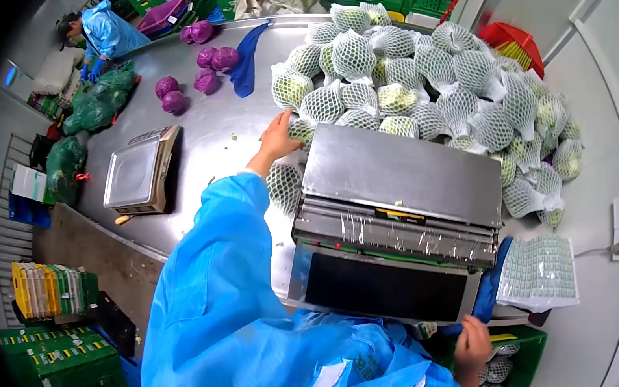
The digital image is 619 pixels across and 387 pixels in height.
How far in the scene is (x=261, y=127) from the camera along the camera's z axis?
0.799m

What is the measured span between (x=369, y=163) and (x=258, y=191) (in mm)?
253

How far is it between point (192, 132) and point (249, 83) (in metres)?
0.280

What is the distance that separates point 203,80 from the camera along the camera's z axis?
79.0 cm

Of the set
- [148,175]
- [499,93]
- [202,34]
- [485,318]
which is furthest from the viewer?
[202,34]

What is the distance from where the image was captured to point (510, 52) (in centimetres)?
57.5

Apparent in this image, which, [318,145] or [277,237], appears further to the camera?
[277,237]

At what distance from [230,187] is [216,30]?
3.297 ft

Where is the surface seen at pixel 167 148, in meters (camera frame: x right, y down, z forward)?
(-0.518, -0.166, 0.759)

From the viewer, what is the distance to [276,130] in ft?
1.860

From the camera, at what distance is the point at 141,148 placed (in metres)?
0.742

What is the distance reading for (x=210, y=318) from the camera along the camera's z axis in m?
0.198

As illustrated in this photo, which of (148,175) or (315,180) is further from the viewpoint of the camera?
(148,175)

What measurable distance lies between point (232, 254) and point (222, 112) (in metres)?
0.688

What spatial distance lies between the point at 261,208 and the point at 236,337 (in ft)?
0.884

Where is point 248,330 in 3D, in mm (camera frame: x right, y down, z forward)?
(-59, 122, 191)

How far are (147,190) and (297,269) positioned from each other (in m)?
0.563

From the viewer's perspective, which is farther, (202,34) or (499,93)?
(202,34)

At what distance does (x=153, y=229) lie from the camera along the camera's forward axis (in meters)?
0.768

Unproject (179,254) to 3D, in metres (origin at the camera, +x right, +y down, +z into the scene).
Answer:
(-0.176, 0.077, 0.285)

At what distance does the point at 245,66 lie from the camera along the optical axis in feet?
2.737

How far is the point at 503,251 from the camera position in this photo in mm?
549

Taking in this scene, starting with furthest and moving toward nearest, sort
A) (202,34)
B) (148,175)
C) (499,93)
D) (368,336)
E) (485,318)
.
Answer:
1. (202,34)
2. (148,175)
3. (485,318)
4. (499,93)
5. (368,336)
